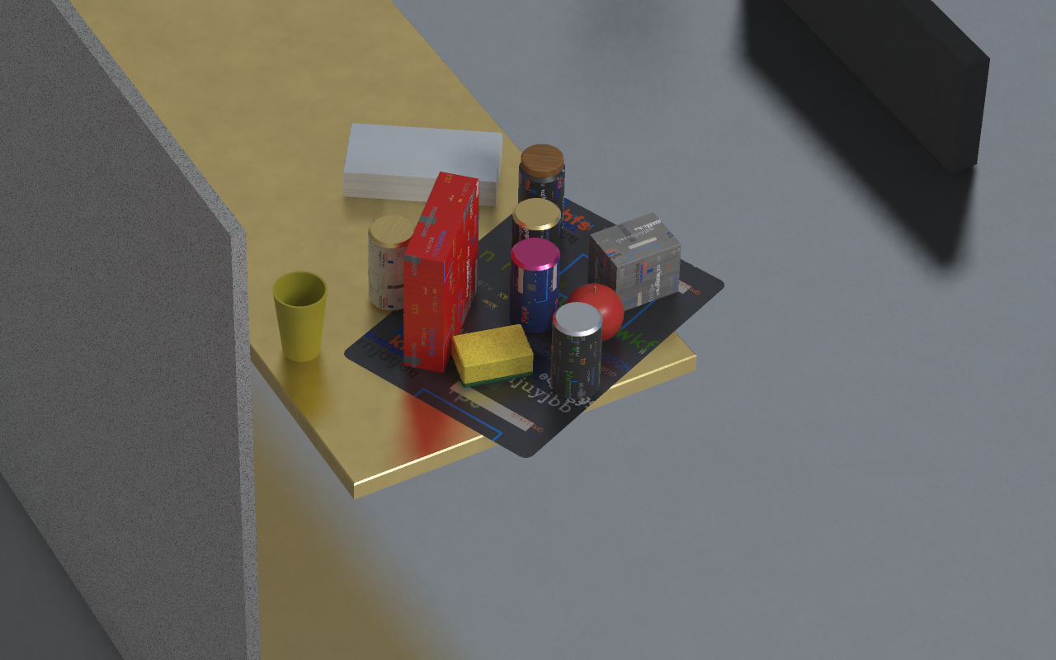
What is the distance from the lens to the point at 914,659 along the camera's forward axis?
19.633 feet

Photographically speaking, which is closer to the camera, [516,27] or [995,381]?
[995,381]

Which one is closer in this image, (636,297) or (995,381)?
(636,297)

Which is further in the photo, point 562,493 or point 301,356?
point 562,493

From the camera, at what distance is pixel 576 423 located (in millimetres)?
6333

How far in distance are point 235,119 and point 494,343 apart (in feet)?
2.067

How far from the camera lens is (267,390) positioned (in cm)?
637.3

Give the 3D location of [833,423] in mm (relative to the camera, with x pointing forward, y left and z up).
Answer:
(6345, -474, -145)

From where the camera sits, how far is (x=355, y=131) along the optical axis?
18.914ft

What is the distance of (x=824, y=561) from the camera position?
6.127 metres

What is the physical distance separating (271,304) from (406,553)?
68.7cm

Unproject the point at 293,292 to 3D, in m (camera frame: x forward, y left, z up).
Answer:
(5.470, 0.314, 0.050)

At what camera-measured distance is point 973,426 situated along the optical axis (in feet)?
20.822

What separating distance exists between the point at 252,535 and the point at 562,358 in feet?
1.569

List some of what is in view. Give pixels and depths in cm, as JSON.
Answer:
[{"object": "box", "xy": [418, 161], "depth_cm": 572.1}]

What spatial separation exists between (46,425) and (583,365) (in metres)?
0.930

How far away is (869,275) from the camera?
6.599m

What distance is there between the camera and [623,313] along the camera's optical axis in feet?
18.051
